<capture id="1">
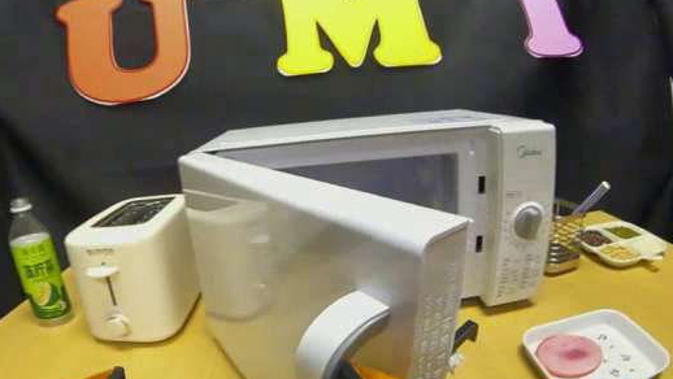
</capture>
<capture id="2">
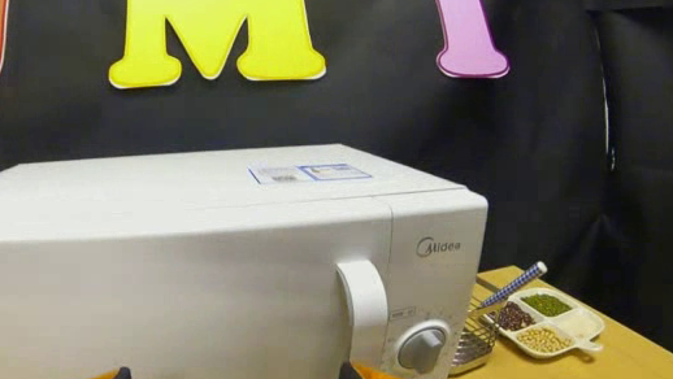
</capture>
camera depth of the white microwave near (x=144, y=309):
19.5 centimeters
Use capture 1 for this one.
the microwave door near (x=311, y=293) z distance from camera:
20.1 centimeters
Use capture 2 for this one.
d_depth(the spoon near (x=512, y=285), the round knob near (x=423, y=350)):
12.7 centimeters
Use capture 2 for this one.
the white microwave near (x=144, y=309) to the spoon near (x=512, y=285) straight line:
35.4 centimeters
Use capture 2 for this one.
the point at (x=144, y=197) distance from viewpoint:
23.7 centimeters
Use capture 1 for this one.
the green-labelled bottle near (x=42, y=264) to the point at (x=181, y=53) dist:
53.7 centimeters
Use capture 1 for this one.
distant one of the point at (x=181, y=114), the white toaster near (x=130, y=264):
The point at (x=181, y=114)
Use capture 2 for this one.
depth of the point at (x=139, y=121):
56.2 centimeters
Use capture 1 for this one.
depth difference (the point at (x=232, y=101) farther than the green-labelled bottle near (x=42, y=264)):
36.2 centimeters
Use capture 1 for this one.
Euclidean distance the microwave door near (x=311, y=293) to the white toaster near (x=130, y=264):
29.1 centimeters
